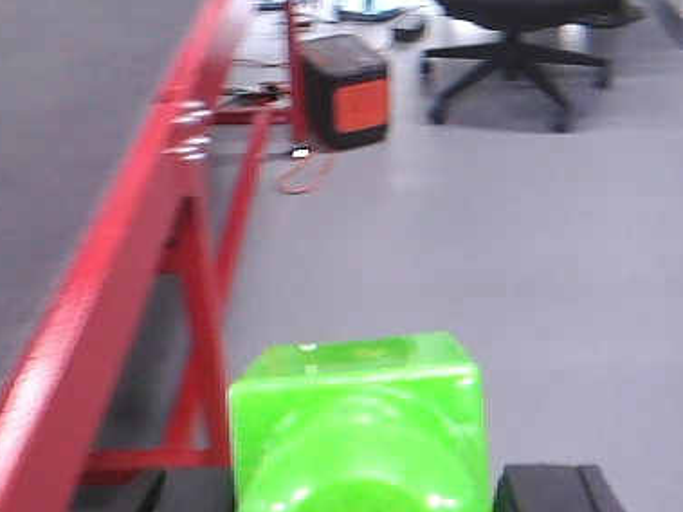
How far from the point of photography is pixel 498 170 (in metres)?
2.461

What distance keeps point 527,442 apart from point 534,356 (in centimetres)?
24.5

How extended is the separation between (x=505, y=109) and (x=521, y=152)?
0.281 m

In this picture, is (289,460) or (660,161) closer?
(289,460)

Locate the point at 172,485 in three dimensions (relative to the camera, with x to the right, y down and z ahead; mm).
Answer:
(-21, 29, 111)

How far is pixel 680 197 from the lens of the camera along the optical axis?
7.538 ft

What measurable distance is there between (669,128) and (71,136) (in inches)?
80.46

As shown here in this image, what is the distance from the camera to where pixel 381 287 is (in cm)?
204.4

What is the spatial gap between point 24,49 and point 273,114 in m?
1.327

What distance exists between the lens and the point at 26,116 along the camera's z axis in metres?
1.064

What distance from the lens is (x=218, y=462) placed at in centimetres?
141.8

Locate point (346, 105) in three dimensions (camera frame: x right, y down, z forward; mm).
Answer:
(14, -424, 2519)

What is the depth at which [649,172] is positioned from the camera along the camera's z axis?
2.411 metres

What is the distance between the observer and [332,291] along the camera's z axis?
2.041m

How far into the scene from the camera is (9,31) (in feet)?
4.277

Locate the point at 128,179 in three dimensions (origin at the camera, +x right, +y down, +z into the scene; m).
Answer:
(-0.219, -0.079, 0.923)

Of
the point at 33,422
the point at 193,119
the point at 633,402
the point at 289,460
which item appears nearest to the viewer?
the point at 289,460

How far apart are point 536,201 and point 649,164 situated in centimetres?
37.5

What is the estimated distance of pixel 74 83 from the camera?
1.132 meters

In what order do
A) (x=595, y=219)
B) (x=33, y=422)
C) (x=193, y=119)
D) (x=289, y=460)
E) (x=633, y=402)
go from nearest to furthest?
(x=289, y=460), (x=33, y=422), (x=193, y=119), (x=633, y=402), (x=595, y=219)

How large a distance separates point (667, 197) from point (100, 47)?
1.592 meters

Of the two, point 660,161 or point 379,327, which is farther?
point 660,161

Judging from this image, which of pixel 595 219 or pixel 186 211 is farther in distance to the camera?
pixel 595 219
